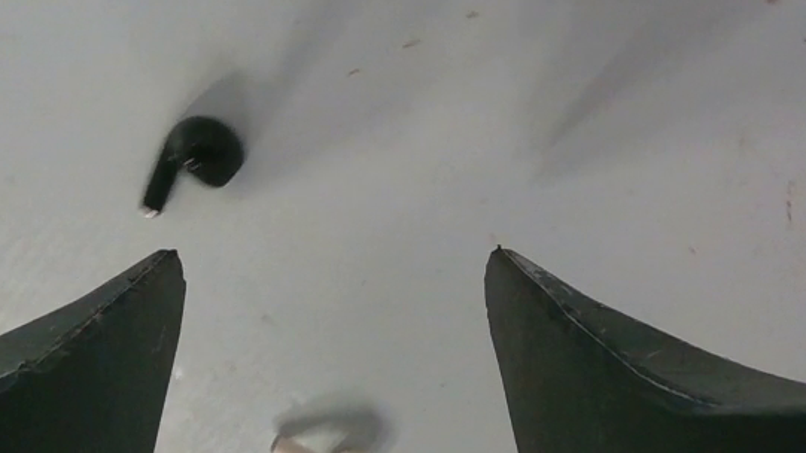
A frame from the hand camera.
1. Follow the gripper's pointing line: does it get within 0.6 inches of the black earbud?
nope
